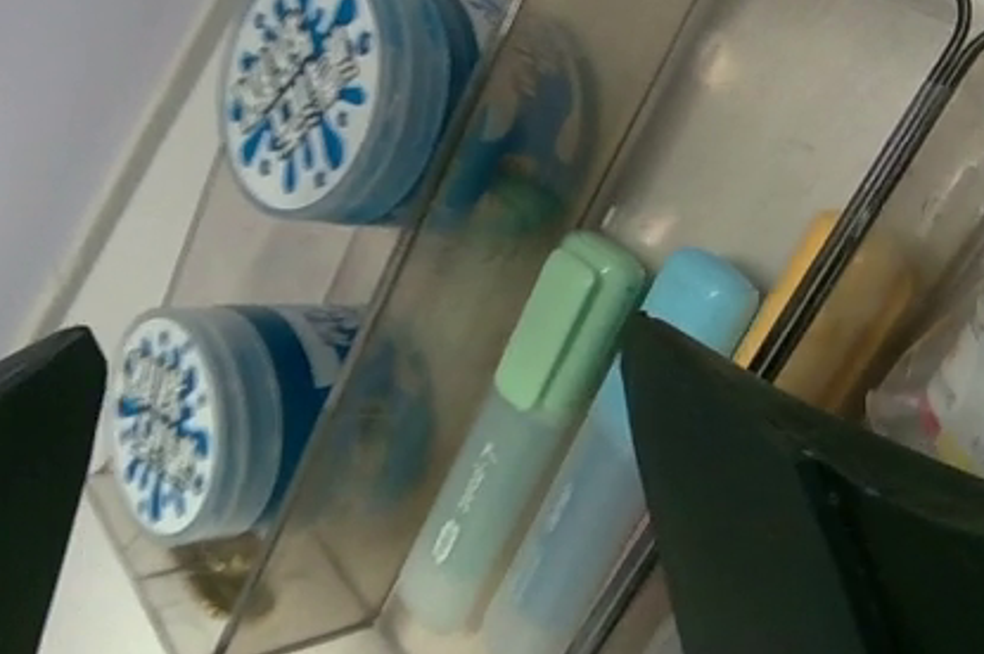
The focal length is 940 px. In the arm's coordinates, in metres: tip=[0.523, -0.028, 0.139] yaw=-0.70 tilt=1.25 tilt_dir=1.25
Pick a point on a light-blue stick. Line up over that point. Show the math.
Light-blue stick: at (703, 297)
Going straight down, the gripper lands at: (703, 365)
Error right in the picture: about 0.011 m
Error up in the picture: about 0.013 m
Picture right, in the arm's axes = (cos(yaw), sin(yaw)) = (cos(-0.70), sin(-0.70)) = (0.765, -0.644)
Picture up, in the arm's axes = (-sin(yaw), cos(yaw)) = (0.644, 0.765)
Move = error right * picture right + error up * picture up = 0.011 * (0.765, -0.644) + 0.013 * (0.644, 0.765) = (0.017, 0.003) m
Target = tip + move = (0.523, -0.028) + (0.017, 0.003) = (0.540, -0.025) m
Length of the move = sqrt(0.017^2 + 0.003^2) = 0.017 m
Lined up to begin with (within 0.02 m)? 0.017 < 0.02, so yes
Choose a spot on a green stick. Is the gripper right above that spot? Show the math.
Green stick: at (520, 434)
Going straight down, the gripper lands at: (703, 365)
Error right in the picture: about -0.043 m
Error up in the picture: about -0.015 m
Picture right, in the arm's axes = (cos(yaw), sin(yaw)) = (cos(-0.70), sin(-0.70)) = (0.765, -0.644)
Picture up, in the arm's axes = (-sin(yaw), cos(yaw)) = (0.644, 0.765)
Move = error right * picture right + error up * picture up = -0.043 * (0.765, -0.644) + (-0.015) * (0.644, 0.765) = (-0.043, 0.016) m
Target = tip + move = (0.523, -0.028) + (-0.043, 0.016) = (0.480, -0.012) m
Length of the move = sqrt((-0.043)^2 + 0.016^2) = 0.046 m
Lined up (within 0.02 m)? 0.046 >= 0.02, so no
